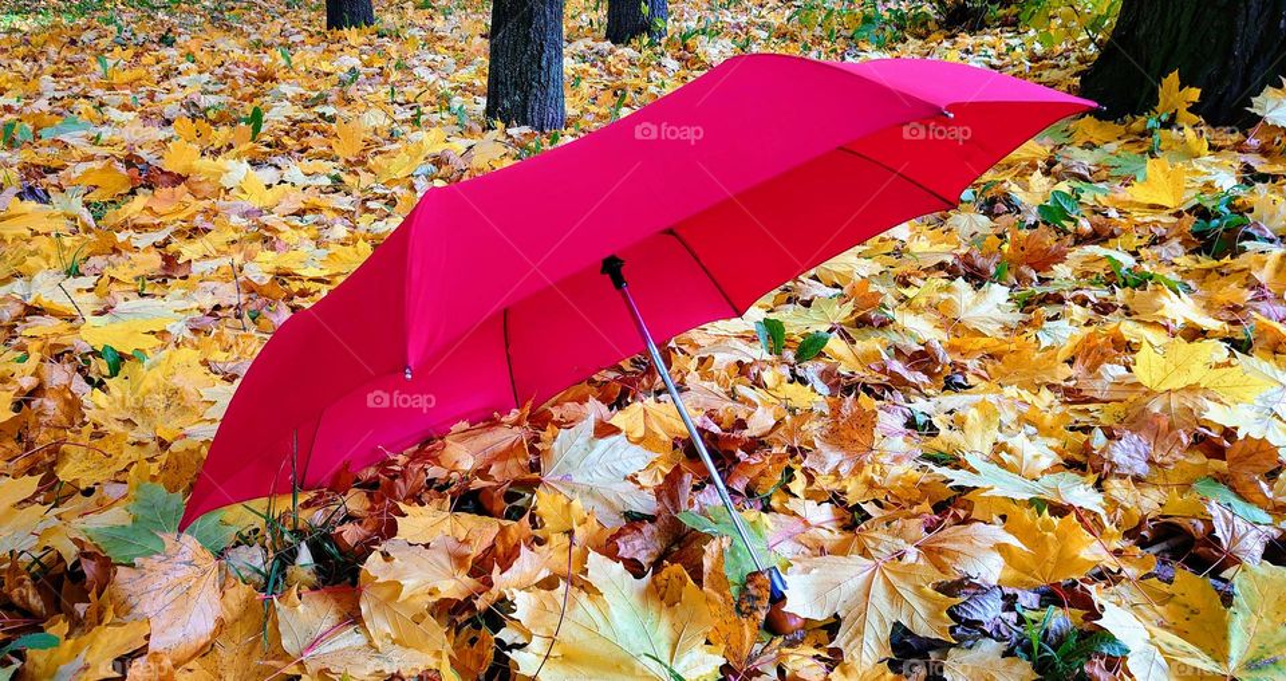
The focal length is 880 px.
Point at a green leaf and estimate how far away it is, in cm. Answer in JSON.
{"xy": [1024, 485], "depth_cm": 82.7}
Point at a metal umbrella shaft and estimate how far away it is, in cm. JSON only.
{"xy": [691, 428], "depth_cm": 84.3}
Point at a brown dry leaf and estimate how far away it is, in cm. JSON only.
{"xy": [870, 601], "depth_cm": 72.8}
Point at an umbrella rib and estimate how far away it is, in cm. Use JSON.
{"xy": [900, 174], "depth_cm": 100.3}
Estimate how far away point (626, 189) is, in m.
0.673
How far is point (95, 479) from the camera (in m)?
0.960
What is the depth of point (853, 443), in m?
0.932
